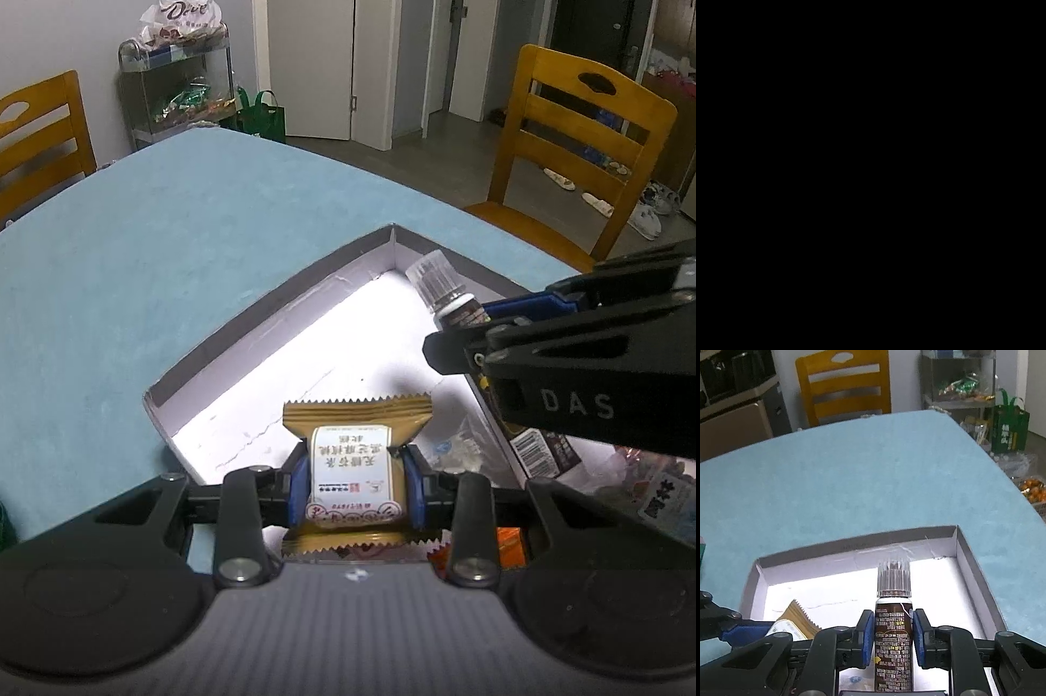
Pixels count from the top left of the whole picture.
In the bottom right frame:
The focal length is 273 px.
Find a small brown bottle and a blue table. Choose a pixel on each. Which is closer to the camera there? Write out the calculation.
Small brown bottle: pixel (893, 629), depth ≈ 11.8 cm
Blue table: pixel (851, 475), depth ≈ 37.8 cm
Compare the depths: 11.8 < 37.8
Closer to the camera: small brown bottle
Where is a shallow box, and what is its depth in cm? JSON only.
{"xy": [977, 577], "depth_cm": 20.3}
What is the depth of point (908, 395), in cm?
128.1
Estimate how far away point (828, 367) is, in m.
1.009
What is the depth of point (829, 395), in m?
1.178
